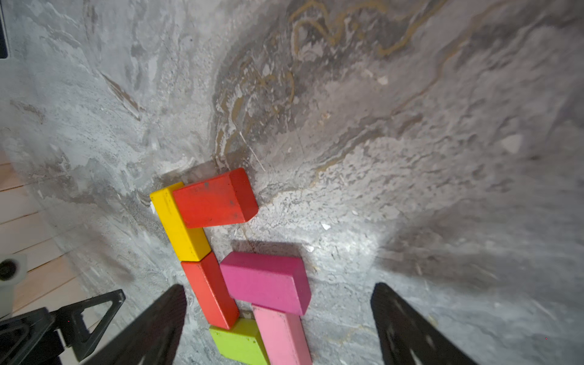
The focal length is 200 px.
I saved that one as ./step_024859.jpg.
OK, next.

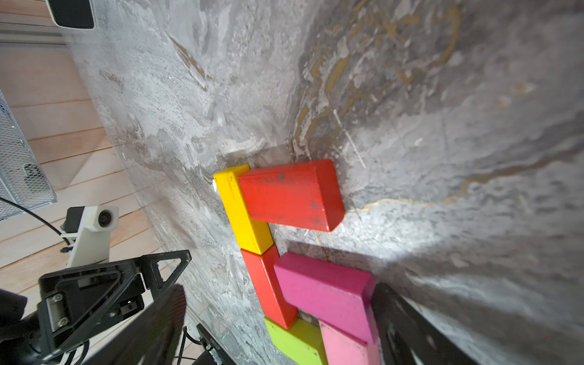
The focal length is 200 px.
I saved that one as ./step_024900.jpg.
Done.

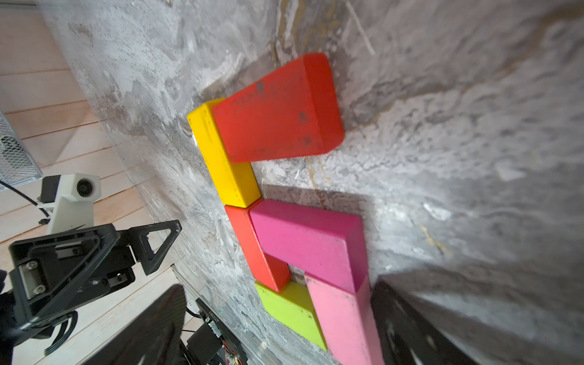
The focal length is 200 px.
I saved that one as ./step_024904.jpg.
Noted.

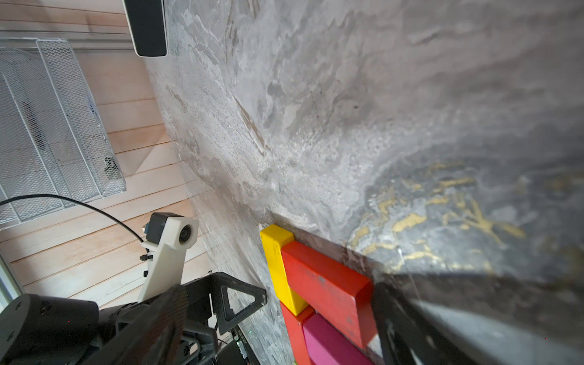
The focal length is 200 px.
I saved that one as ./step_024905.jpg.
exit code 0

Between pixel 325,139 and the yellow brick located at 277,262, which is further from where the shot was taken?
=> That's the yellow brick located at 277,262.
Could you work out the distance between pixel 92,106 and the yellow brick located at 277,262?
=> Around 58.0 centimeters.
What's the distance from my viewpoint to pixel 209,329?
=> About 15.5 centimeters.
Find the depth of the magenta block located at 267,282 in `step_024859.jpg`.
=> 12.9 centimeters.
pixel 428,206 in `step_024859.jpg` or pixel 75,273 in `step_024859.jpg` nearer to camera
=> The nearer one is pixel 428,206 in `step_024859.jpg`.
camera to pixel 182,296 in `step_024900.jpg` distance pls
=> 9.7 centimeters from the camera.
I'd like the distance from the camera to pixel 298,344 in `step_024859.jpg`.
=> Maybe 14.2 centimeters.
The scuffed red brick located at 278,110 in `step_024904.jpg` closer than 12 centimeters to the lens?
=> Yep
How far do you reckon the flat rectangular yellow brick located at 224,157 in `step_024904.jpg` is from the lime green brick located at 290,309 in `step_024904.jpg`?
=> Around 10.5 centimeters, point to point.
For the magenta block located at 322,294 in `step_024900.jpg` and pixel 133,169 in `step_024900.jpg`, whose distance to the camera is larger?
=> pixel 133,169 in `step_024900.jpg`
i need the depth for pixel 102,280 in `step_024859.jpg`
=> Roughly 36.9 centimeters.
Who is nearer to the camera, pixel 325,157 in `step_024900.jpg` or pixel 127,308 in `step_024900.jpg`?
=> Pixel 325,157 in `step_024900.jpg` is in front.
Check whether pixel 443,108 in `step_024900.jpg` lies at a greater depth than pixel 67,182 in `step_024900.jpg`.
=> Nope
